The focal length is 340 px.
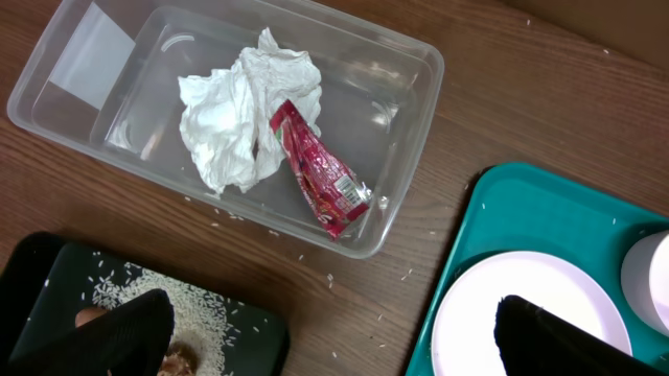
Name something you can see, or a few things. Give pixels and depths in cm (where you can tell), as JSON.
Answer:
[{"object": "clear tub", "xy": [402, 125]}, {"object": "red wrapper", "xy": [319, 178], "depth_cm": 33.5}, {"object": "crumpled napkin", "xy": [246, 120], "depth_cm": 34.7}]

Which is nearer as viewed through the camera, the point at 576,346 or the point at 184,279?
the point at 576,346

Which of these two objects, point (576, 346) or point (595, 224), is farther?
point (595, 224)

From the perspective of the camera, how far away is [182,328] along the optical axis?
338 mm

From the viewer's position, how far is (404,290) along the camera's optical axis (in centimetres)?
34.9

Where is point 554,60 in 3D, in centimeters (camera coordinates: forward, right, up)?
(39.5, 25.7, 15.2)

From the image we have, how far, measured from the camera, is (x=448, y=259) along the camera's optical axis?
344mm

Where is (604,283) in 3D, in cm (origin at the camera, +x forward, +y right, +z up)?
(34.9, 27.9, -9.8)

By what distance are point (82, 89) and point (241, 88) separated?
147 millimetres

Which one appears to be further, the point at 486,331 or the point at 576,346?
the point at 486,331

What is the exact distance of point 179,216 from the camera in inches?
14.19

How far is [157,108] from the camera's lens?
376 mm

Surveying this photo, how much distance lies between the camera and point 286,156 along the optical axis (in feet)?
1.124

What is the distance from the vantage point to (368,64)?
14.02 inches

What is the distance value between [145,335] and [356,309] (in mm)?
285

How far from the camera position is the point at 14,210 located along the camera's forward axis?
14.21 inches

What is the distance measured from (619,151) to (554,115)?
81 mm

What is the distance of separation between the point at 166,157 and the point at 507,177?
370 millimetres
